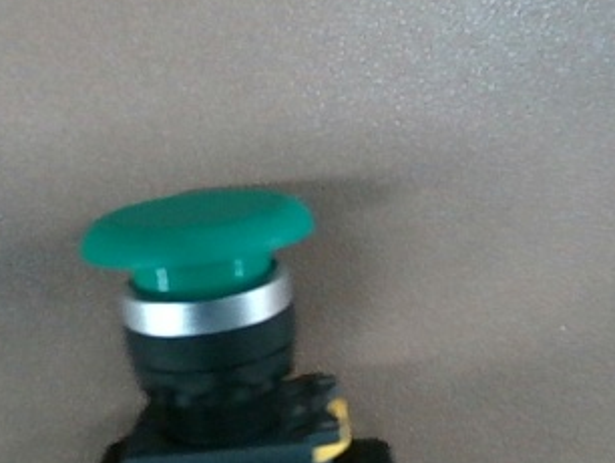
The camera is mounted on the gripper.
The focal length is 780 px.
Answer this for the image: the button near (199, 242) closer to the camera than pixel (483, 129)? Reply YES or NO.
YES.

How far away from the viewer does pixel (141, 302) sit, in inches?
4.9 in or so.

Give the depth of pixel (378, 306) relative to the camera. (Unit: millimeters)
Roughly 152 mm.

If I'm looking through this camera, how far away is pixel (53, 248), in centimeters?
Roughly 15.0 cm from the viewpoint.

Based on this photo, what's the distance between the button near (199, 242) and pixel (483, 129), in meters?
Looks like 0.059 m.

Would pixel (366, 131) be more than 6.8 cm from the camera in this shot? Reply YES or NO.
YES.

